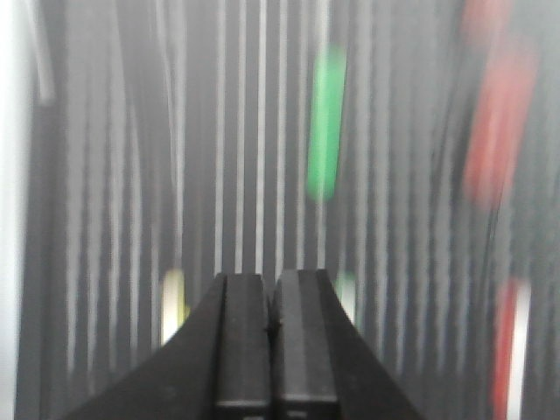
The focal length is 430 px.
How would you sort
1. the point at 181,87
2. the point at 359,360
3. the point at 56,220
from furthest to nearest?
the point at 181,87 > the point at 56,220 > the point at 359,360

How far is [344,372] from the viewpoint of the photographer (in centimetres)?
7.2

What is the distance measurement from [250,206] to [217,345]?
0.262 meters

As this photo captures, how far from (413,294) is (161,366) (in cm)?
30.5

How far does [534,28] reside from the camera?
1.192 feet

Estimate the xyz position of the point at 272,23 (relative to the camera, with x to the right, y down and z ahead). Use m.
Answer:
(0.002, -0.131, 0.336)

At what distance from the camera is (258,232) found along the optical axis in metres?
0.342

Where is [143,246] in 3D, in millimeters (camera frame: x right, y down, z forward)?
(-99, 43, 341)

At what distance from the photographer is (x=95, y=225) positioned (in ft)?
1.086

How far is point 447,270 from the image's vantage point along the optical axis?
343mm

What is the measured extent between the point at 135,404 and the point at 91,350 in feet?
0.986

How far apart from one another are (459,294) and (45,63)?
34.8cm

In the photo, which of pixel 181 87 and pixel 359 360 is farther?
pixel 181 87

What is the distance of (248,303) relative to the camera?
0.097m

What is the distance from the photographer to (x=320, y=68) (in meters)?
0.342

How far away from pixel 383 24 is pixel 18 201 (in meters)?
0.324

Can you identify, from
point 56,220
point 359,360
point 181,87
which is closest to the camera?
point 359,360

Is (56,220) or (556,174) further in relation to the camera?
(556,174)

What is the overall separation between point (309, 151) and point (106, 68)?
165mm

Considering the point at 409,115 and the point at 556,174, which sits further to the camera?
the point at 556,174

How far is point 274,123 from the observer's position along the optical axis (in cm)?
34.7

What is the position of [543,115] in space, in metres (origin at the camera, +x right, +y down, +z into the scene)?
(0.230, -0.065, 0.366)

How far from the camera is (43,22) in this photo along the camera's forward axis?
1.011 feet
